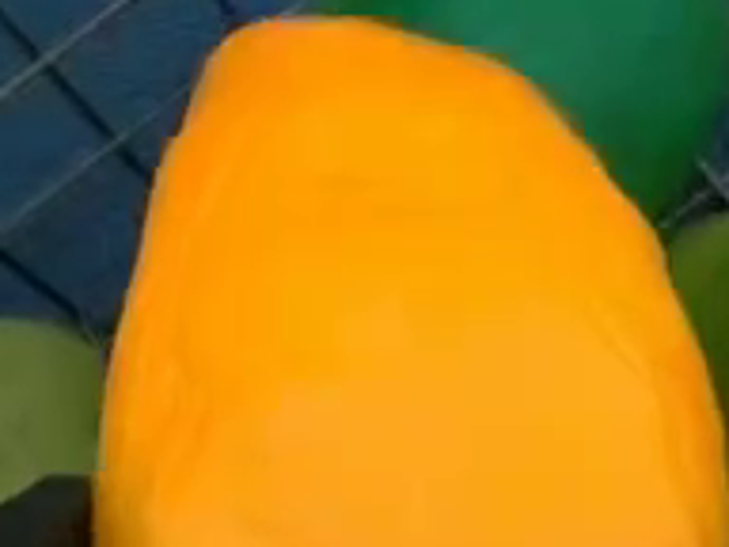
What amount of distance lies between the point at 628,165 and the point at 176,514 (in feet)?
0.354

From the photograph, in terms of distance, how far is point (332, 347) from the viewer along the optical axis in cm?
9.3

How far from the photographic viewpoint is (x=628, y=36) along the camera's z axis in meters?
0.177

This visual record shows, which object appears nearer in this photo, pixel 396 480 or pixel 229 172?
pixel 396 480

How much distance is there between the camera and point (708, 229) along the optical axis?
0.180 metres

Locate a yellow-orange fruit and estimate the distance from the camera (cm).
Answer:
[419, 533], 8.7 cm

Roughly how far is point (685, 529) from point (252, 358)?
3.4cm

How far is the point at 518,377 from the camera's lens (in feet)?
0.305

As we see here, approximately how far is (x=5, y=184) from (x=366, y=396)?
176 mm

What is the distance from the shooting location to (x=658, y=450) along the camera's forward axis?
0.093m

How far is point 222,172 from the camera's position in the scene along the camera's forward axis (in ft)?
0.360

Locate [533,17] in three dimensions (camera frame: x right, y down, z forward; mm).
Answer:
(23, -35, 173)

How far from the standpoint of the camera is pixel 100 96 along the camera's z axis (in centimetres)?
24.9

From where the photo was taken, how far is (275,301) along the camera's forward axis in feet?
0.318

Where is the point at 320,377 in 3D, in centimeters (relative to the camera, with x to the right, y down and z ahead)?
(-0.3, 0.8, 9.2)

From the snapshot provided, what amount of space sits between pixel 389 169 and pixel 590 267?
0.063 ft
